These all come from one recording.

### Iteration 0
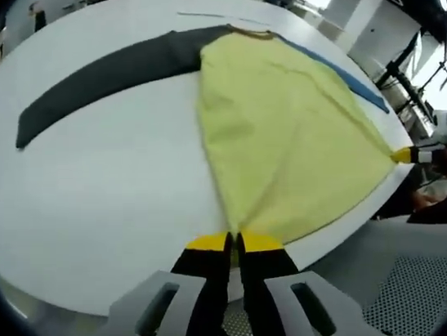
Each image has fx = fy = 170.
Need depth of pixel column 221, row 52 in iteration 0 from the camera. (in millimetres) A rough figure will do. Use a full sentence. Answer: Relative to the camera, pixel column 221, row 52 in iteration 0 sits at a depth of 227 mm.

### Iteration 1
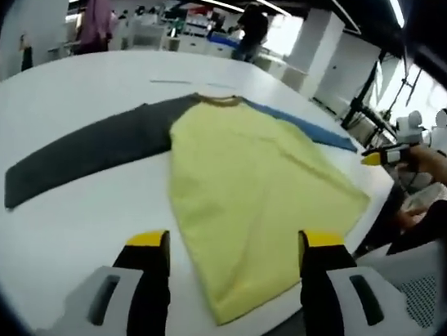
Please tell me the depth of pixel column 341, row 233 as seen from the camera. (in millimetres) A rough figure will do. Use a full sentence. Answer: The depth at pixel column 341, row 233 is 209 mm.
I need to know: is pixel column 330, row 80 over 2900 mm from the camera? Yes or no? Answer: Yes
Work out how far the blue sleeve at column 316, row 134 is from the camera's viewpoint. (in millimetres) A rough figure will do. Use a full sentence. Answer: The depth at the blue sleeve at column 316, row 134 is 437 mm.
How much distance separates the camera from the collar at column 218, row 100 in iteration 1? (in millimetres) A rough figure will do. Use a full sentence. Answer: The collar at column 218, row 100 in iteration 1 has a depth from the camera of 403 mm.
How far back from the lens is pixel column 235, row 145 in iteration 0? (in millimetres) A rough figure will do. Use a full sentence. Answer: Looking through the camera, pixel column 235, row 145 in iteration 0 is about 161 mm away.
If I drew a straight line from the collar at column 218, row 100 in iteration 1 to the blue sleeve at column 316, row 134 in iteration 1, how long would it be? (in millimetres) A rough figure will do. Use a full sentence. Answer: The collar at column 218, row 100 in iteration 1 and the blue sleeve at column 316, row 134 in iteration 1 sit about 289 mm from each other.
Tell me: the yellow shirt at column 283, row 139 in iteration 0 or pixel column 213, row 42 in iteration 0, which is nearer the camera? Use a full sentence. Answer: Weighing the yellow shirt at column 283, row 139 in iteration 0 against pixel column 213, row 42 in iteration 0 for camera distance, the nearer is the yellow shirt at column 283, row 139 in iteration 0.
